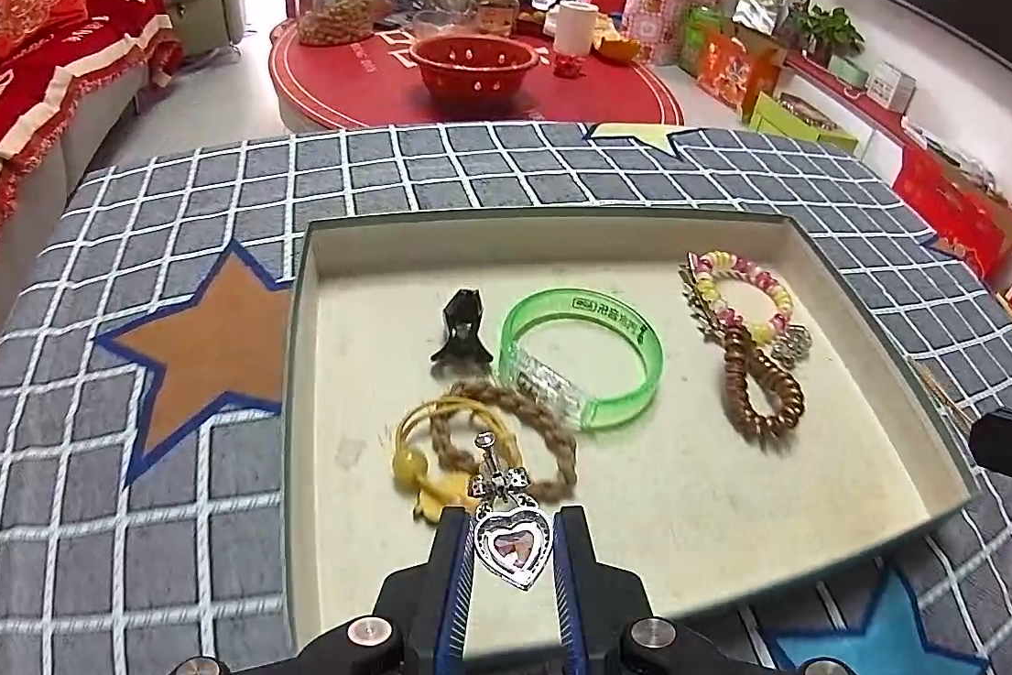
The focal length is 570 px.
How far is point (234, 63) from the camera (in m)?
1.970
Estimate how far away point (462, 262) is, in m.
0.299
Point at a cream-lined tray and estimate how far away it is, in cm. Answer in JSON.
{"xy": [709, 515], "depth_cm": 21.7}
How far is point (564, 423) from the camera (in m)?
0.237
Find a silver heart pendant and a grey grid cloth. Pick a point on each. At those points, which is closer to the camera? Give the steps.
Silver heart pendant: at (510, 539), depth: about 12.8 cm
Grey grid cloth: at (73, 585), depth: about 16.5 cm
Depths: 12.8 < 16.5
Answer: silver heart pendant
